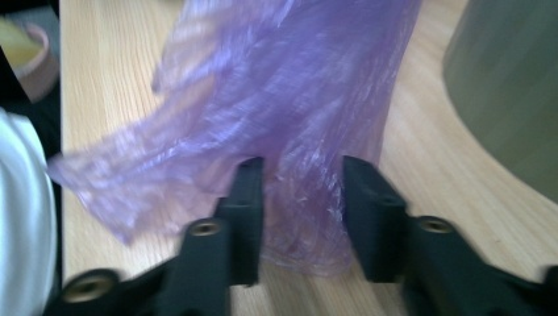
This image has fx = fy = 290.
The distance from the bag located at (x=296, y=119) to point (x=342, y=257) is 6.3 centimeters.
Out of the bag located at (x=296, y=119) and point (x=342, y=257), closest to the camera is point (x=342, y=257).
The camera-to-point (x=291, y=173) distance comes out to 10.4 centimeters.
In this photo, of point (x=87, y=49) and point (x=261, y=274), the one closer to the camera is point (x=261, y=274).
